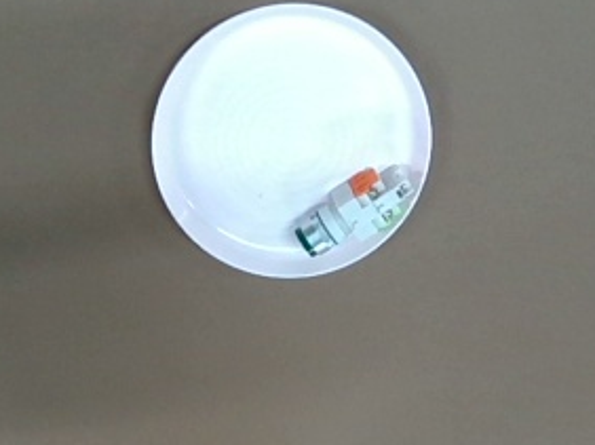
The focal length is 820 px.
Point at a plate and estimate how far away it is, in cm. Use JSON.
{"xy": [292, 98], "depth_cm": 53.7}
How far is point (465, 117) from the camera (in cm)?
55.4
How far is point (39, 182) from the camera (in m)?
0.552
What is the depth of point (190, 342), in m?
0.609
